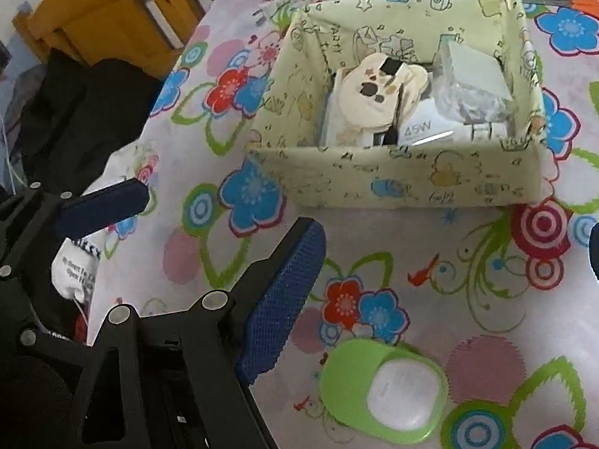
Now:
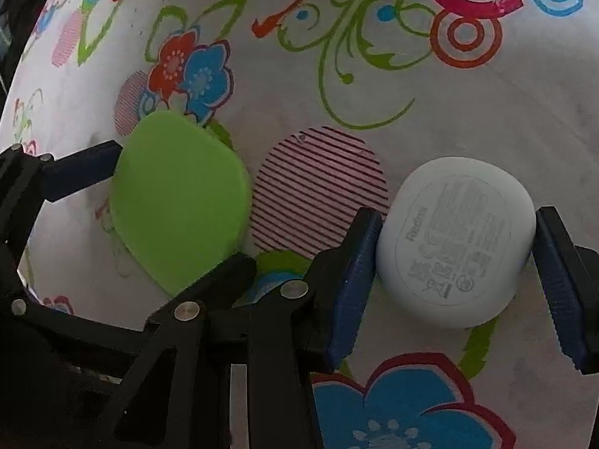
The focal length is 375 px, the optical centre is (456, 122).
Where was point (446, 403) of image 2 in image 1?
[571, 446]
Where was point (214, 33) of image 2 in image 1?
[376, 282]
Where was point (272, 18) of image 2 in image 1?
[421, 272]
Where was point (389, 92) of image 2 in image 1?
[513, 311]
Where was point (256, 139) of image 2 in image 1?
[438, 348]
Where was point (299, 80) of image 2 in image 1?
[457, 311]
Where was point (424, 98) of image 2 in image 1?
[532, 311]
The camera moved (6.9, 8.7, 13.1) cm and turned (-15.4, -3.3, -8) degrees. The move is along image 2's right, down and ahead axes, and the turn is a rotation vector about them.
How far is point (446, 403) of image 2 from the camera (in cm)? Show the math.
In image 1: (571, 446)
Lens distortion: too large to triangulate
Depth ≈ 10.8 cm
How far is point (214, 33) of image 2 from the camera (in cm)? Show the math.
In image 1: (376, 282)
Lens distortion: too large to triangulate
Depth ≈ 16.3 cm
